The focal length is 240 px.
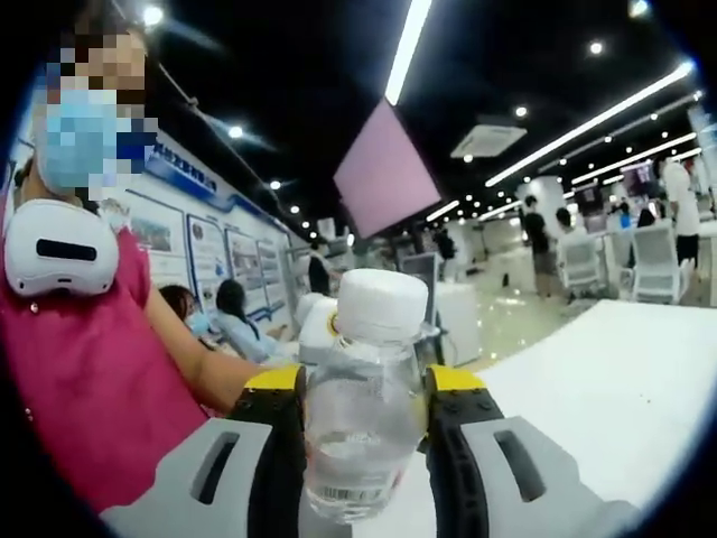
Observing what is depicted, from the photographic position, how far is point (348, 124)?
2482mm

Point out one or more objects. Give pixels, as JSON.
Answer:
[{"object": "table", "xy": [612, 382]}, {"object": "clear white-capped bottle", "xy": [364, 415]}, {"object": "person", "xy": [78, 359]}]

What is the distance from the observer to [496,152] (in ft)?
9.915

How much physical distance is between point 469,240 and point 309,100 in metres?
4.402

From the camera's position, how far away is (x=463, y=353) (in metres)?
2.032

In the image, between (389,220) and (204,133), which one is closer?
(389,220)

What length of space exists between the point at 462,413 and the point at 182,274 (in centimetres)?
203.1

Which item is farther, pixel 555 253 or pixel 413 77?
pixel 555 253

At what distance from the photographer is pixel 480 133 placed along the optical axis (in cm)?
245.9

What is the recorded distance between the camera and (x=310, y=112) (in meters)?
2.129

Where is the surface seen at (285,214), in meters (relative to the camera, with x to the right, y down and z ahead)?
(-1.691, -1.084, 4.885)

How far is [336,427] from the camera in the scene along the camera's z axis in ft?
0.244

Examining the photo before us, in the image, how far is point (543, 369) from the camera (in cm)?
48.1

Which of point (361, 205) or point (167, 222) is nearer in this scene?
point (361, 205)

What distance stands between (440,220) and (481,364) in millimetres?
3805

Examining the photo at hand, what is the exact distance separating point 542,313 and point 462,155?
2593mm

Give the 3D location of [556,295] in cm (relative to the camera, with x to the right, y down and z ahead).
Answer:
(286.3, 45.4, 266.6)

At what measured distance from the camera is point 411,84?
192.4 centimetres
